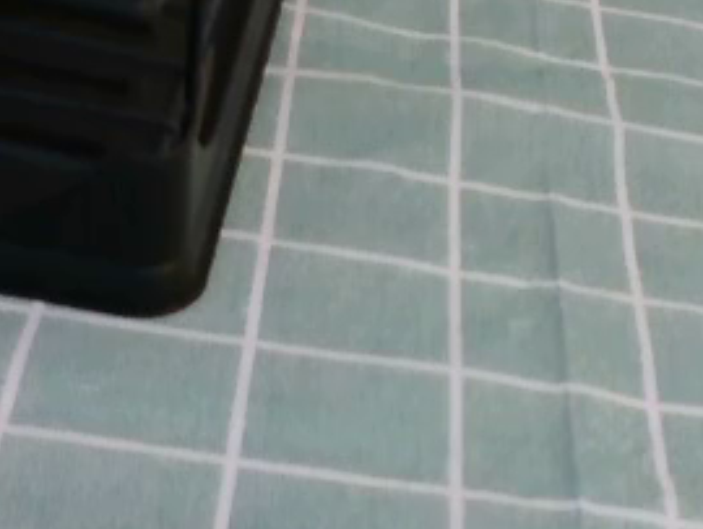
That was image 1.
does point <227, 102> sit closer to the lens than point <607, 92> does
Yes.
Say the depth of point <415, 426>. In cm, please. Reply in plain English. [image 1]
I'd estimate 35 cm.
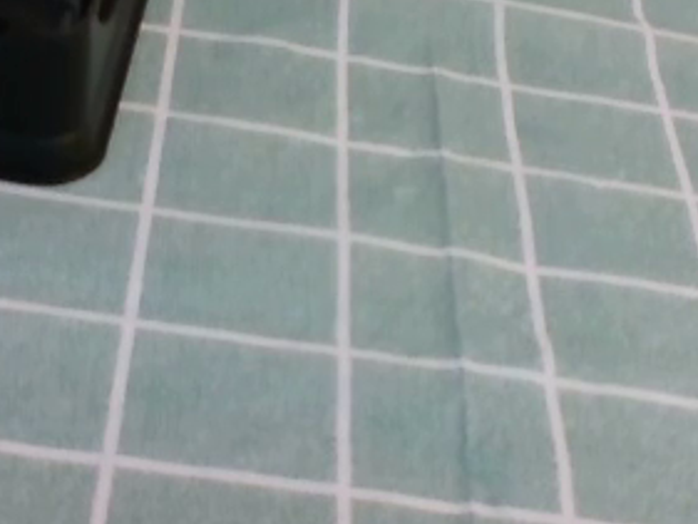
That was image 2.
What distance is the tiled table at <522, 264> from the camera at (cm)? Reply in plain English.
38 cm.
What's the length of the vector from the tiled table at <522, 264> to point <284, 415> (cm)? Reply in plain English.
9 cm or so.
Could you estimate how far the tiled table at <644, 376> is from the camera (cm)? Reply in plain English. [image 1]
38 cm or so.
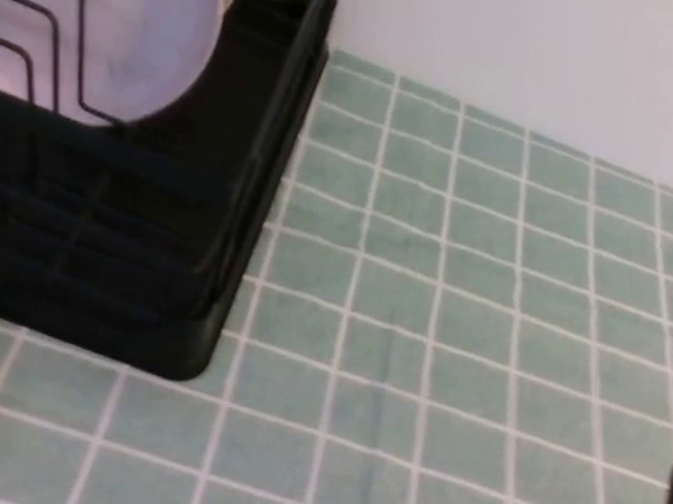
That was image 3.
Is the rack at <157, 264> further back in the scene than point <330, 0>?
No.
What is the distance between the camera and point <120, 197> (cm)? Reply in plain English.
Somewhere near 49 cm.
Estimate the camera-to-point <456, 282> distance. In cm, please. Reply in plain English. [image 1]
Point <456, 282> sits about 40 cm away.
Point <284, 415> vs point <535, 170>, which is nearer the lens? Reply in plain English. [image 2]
Pretty sure it's point <284, 415>.
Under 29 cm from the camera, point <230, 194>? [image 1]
No.
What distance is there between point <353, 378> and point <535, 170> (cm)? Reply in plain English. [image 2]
Looks like 10 cm.
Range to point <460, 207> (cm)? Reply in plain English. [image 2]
It's about 39 cm away.
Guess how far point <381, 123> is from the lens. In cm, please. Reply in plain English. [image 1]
Its depth is about 45 cm.
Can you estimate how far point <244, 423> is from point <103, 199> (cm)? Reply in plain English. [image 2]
Just about 7 cm.
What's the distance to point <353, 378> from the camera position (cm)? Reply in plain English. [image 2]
That's 34 cm.
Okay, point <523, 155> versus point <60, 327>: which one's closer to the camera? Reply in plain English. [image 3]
I'd say point <60, 327>.
